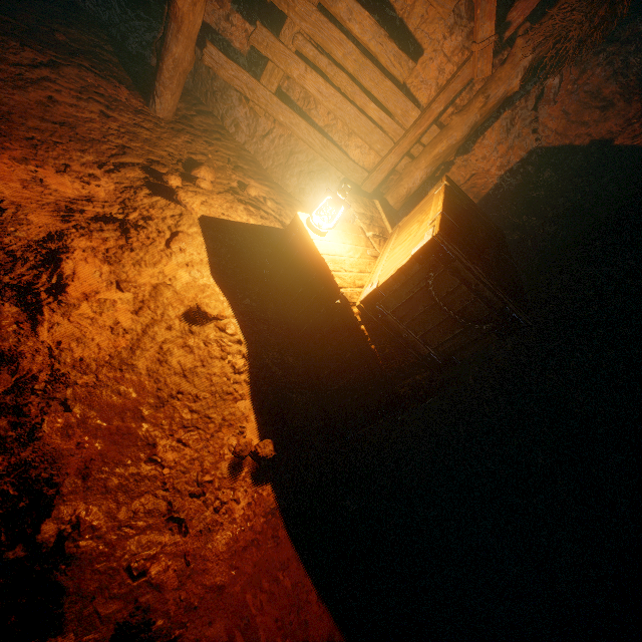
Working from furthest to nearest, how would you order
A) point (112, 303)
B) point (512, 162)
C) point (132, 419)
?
1. point (512, 162)
2. point (112, 303)
3. point (132, 419)

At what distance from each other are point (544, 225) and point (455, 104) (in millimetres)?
2023

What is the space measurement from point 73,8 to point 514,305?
6899 millimetres

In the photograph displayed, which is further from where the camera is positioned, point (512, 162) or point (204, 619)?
point (512, 162)

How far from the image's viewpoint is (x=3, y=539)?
1.57m

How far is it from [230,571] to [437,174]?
5215mm

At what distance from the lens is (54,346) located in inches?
84.7

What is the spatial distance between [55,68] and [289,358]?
13.5ft

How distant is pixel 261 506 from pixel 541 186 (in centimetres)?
544

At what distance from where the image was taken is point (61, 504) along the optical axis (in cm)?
176

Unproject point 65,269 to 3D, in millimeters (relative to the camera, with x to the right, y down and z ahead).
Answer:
(-1960, -397, 2465)

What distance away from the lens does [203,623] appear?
1818 millimetres

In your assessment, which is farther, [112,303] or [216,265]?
[216,265]

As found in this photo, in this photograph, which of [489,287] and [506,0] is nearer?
[489,287]

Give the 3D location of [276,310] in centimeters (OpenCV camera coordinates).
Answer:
(-47, -11, 338)

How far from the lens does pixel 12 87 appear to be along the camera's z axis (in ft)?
10.2

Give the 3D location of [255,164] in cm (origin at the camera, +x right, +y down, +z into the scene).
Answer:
(-106, -252, 516)

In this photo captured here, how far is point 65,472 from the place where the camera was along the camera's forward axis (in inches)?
73.5

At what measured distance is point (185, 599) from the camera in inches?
72.9

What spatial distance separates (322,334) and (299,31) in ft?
12.3

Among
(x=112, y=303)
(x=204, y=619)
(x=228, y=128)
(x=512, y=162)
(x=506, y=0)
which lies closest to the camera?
(x=204, y=619)

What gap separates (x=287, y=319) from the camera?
330 cm

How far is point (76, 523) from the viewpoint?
1760mm
